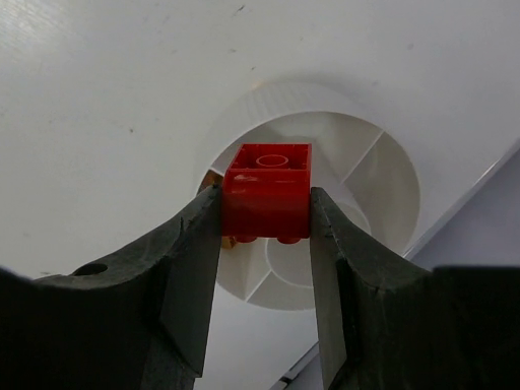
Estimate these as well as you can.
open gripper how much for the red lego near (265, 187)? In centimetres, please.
3.0

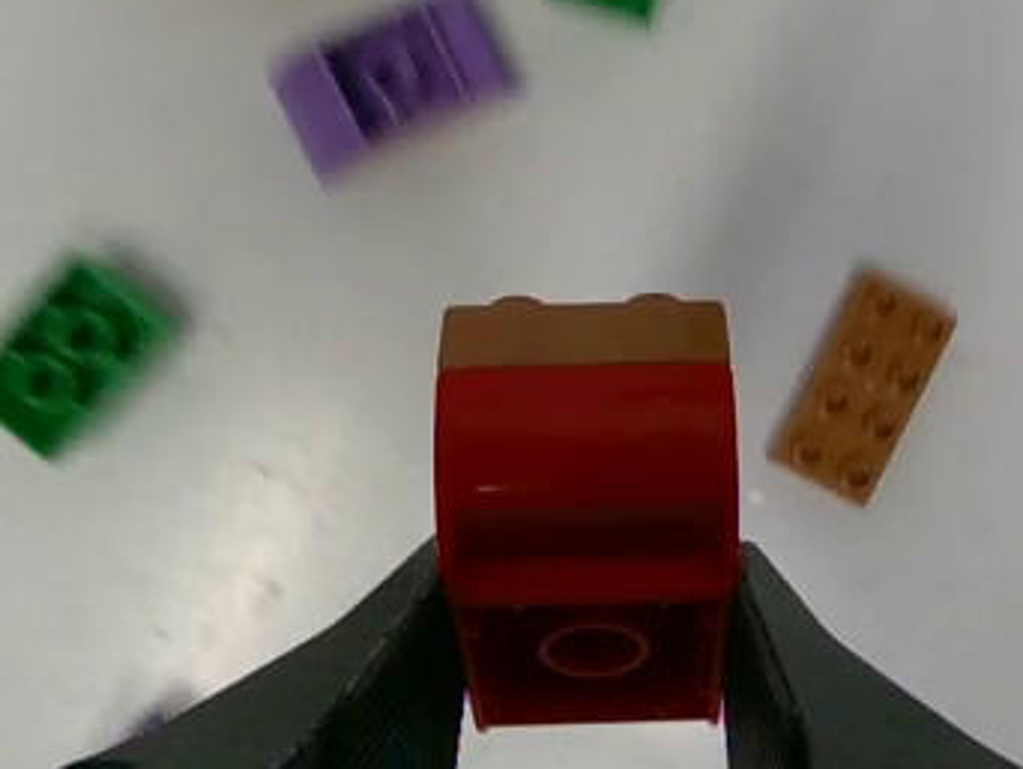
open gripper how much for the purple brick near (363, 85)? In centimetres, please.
3.0

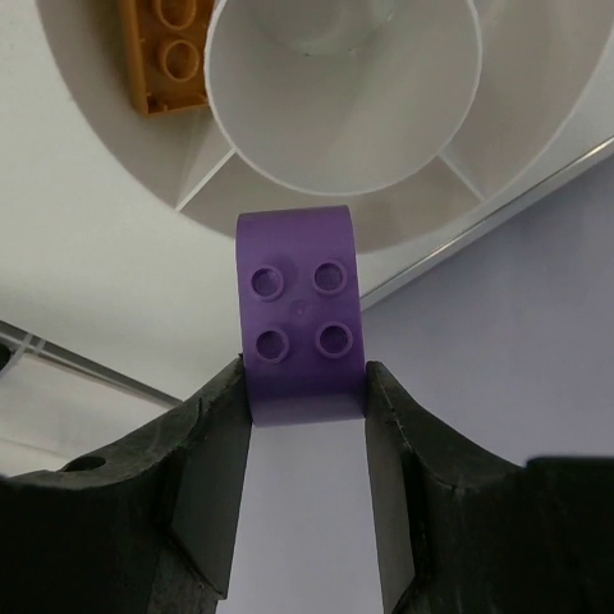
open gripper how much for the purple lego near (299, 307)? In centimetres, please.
3.2

